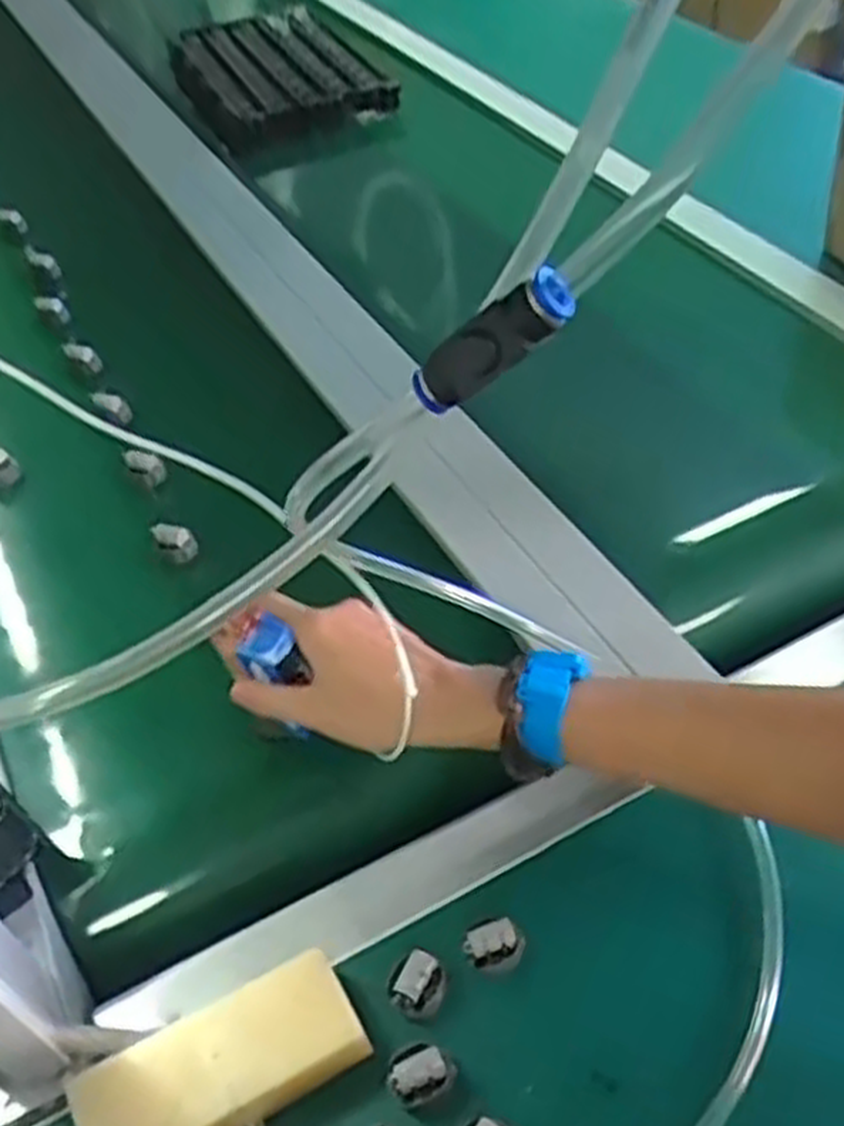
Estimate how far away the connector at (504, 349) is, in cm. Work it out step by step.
Edges: (421, 401), (566, 283)
True span: about 4.8 cm
Span in pixels = sqrt((566 - 421)^2 + (401 - 283)^2) = 187 px
Focal length: about 1000 px
Depth = focal length * true span / span in pixels = 1000 * 4.8 / 187 = 25.7 cm
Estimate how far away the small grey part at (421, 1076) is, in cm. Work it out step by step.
Edges: (392, 1093), (449, 1056)
True span: about 3.0 cm
Span in pixels = sqrt((449 - 392)^2 + (1093 - 1056)^2) = 68 px
Depth = focal length * true span / span in pixels = 1000 * 3.0 / 68 = 44.1 cm
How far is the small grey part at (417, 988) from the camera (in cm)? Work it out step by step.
Edges: (417, 948), (417, 1020)
True span: about 3.3 cm
Span in pixels = 1020 - 948 = 72 px
Depth = focal length * true span / span in pixels = 1000 * 3.3 / 72 = 45.8 cm
